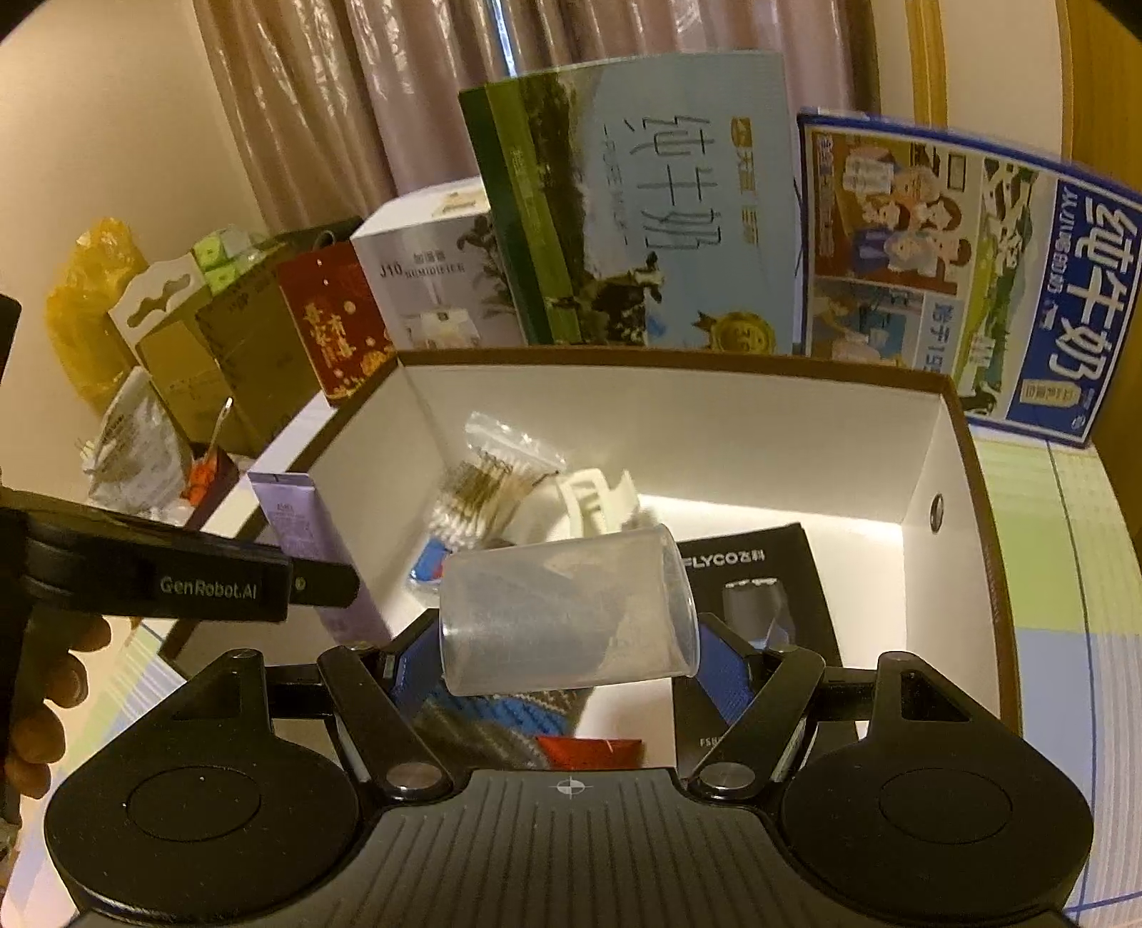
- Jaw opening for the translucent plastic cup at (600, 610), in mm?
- about 38 mm
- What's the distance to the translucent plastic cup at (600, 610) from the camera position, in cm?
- about 12.8 cm
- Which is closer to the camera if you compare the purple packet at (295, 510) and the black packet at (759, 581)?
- the purple packet
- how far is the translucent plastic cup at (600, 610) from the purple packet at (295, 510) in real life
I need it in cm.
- about 14.3 cm
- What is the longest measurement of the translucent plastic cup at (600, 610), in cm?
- about 6.4 cm
